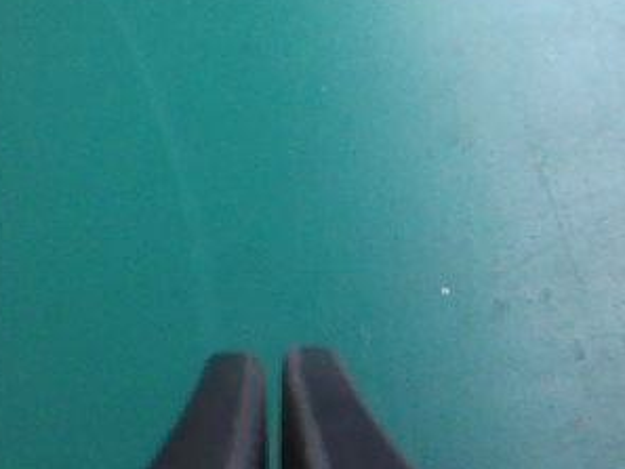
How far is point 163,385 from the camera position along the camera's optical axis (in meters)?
0.45

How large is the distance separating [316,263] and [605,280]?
118 millimetres

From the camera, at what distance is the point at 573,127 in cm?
45.2

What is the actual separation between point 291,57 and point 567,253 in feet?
0.56

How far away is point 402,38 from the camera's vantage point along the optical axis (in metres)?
0.50

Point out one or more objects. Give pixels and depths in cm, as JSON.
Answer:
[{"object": "teal-green cover", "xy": [546, 123], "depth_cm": 45.6}]

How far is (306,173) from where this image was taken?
1.566ft

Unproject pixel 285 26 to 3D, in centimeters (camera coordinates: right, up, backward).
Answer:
(-1.4, 10.6, -52.3)

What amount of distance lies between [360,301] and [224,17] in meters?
0.18

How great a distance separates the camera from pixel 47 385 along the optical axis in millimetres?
461

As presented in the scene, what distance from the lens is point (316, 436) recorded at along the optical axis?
0.316 feet

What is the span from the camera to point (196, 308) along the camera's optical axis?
0.46 meters

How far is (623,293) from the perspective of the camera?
0.41 meters

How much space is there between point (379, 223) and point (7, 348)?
17.9 cm

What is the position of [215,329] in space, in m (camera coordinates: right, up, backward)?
(-0.042, -0.041, -0.452)
